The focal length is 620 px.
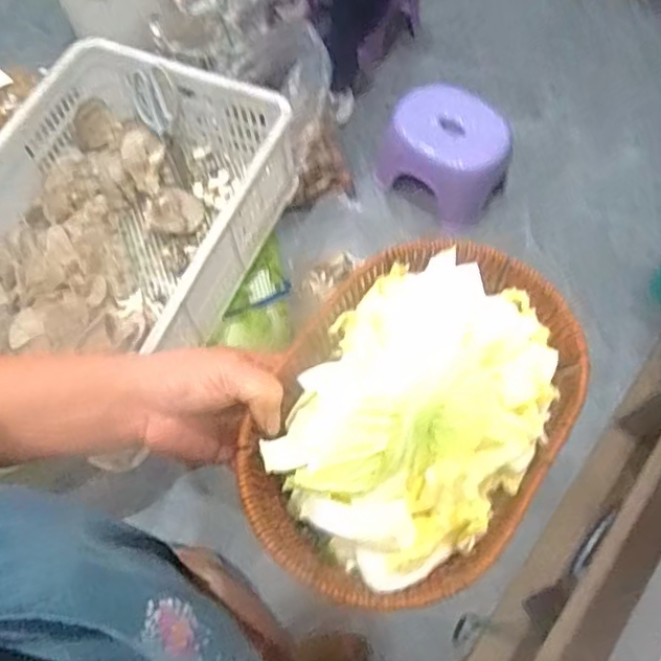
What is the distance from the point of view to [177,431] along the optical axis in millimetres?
369

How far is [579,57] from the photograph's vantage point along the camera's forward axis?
1.74 metres

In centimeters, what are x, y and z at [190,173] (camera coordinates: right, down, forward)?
(-24.8, -27.9, 109.5)

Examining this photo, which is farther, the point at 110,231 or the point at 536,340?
the point at 110,231

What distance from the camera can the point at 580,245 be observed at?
1510mm

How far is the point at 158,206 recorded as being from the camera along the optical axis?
3.338 ft

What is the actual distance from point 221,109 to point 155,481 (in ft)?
2.41

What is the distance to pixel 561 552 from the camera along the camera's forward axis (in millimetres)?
1083

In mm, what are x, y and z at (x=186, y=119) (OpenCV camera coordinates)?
(-245, -360, 1053)

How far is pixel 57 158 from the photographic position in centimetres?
102.7

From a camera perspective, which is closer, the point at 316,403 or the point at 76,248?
the point at 316,403

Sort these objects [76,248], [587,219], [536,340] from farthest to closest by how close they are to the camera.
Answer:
[587,219]
[76,248]
[536,340]

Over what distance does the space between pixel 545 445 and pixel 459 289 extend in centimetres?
11.4

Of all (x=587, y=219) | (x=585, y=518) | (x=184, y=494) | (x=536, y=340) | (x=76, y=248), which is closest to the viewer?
(x=536, y=340)

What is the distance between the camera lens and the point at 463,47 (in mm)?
1664

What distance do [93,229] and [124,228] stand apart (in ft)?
0.17

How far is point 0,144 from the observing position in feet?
3.24

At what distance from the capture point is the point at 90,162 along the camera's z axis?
1.01 m

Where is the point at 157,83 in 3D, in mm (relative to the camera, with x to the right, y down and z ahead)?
(-294, -420, 1047)

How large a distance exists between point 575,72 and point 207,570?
1.70 metres

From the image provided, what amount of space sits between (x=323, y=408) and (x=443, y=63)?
152.6 cm

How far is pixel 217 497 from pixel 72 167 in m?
0.69
